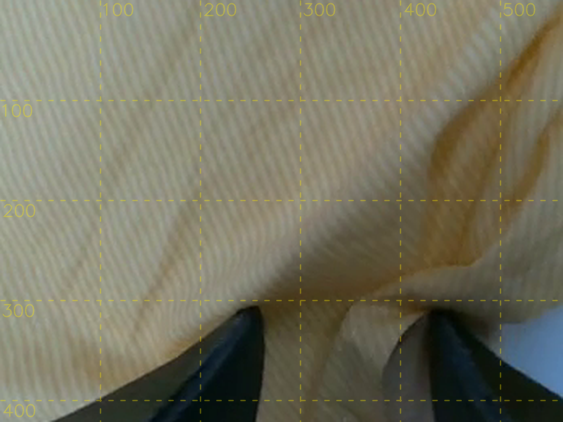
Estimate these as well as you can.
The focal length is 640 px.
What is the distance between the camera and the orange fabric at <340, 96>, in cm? 13.2 cm
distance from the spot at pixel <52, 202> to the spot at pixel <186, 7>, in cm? 5.2 cm
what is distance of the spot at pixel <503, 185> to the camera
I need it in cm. 12.4 cm
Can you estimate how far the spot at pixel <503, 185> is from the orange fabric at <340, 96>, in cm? 3.8 cm
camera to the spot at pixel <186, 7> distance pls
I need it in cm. 13.6 cm
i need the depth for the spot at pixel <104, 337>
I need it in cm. 14.9 cm
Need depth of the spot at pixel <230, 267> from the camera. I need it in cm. 13.9 cm
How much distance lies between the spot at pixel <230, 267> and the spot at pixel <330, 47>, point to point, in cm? 5.1 cm
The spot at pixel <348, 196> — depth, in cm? 13.0 cm
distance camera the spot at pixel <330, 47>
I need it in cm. 13.2 cm
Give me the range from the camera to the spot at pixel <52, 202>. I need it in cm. 14.9 cm
